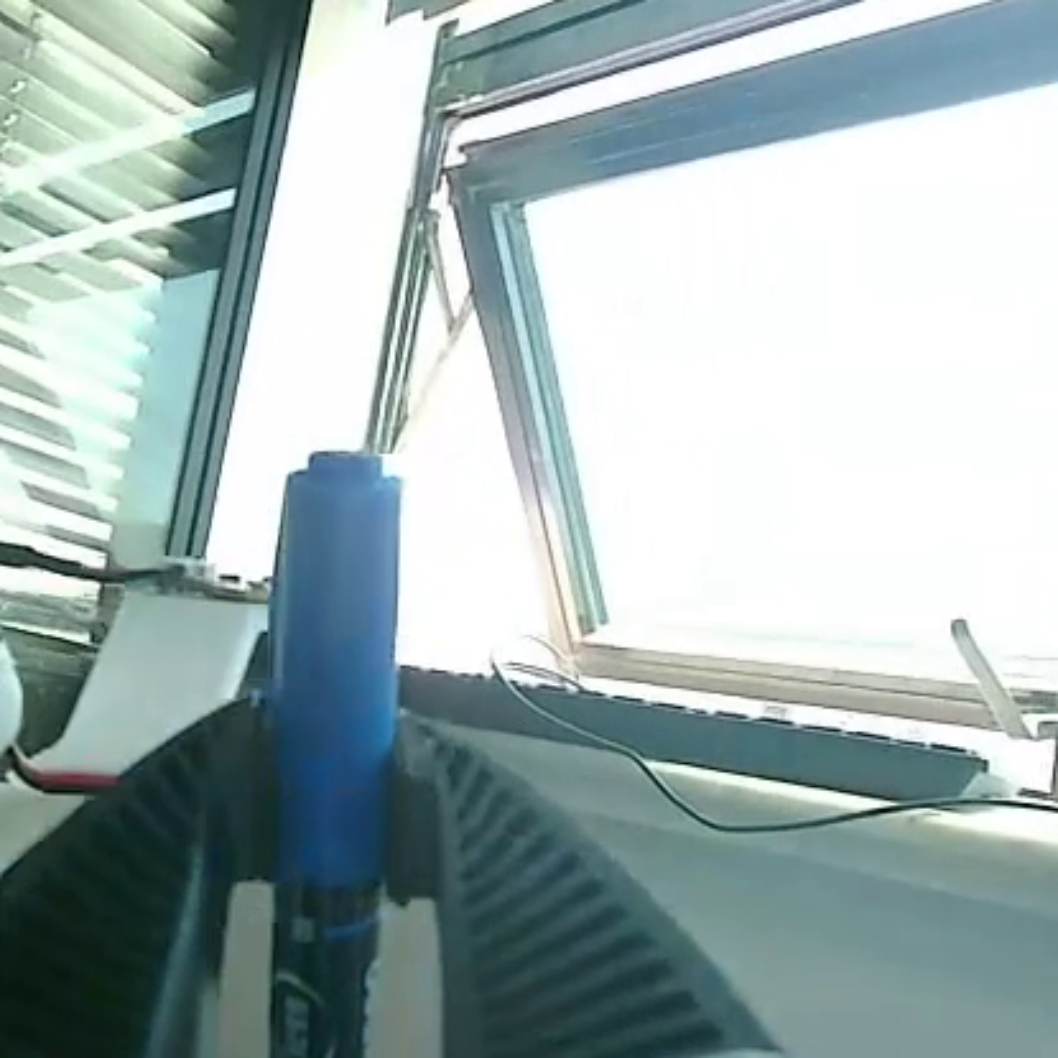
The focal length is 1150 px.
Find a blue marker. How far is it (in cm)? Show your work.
Location: (332, 699)
Edges: (280, 789), (385, 791)
Size in pixels = √((385 − 280)² + (791 − 789)²) = 105 px
Actual size ≈ 1.1 cm
Distance = focal length × actual size / size in pixels = 1150 × 1.1 / 105 = 12.0 cm
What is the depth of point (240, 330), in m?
0.82
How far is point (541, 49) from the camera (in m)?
0.89
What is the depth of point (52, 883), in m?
0.10
